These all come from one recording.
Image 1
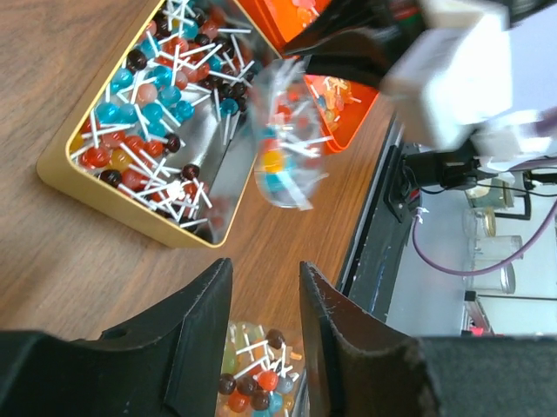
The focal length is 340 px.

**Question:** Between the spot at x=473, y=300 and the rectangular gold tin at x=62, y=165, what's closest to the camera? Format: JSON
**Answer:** {"result": "rectangular gold tin at x=62, y=165"}

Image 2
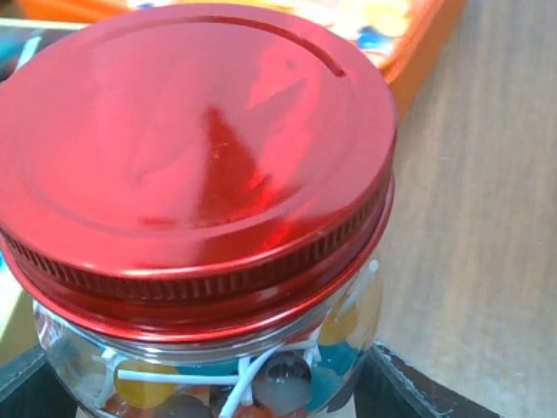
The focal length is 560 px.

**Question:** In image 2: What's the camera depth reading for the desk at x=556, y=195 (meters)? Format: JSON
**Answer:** {"result_m": 0.25}

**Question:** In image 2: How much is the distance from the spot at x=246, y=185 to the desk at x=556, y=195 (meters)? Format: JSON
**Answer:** {"result_m": 0.22}

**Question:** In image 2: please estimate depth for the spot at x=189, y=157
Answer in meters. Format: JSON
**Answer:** {"result_m": 0.08}

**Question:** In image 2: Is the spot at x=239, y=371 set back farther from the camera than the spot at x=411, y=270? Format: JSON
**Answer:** {"result": false}

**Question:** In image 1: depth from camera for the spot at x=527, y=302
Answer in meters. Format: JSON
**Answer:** {"result_m": 2.22}

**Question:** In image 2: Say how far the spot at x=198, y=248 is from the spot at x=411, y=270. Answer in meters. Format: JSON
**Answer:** {"result_m": 0.17}

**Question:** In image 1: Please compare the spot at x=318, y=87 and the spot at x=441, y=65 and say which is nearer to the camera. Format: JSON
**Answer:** {"result": "spot at x=441, y=65"}

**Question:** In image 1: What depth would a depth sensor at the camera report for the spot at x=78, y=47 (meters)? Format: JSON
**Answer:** {"result_m": 0.22}

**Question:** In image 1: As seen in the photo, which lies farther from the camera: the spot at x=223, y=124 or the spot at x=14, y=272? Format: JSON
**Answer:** {"result": "spot at x=223, y=124"}

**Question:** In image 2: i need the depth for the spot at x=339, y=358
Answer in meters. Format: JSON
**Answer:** {"result_m": 0.10}

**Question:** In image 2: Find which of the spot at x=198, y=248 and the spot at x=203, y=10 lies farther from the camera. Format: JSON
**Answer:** {"result": "spot at x=203, y=10"}

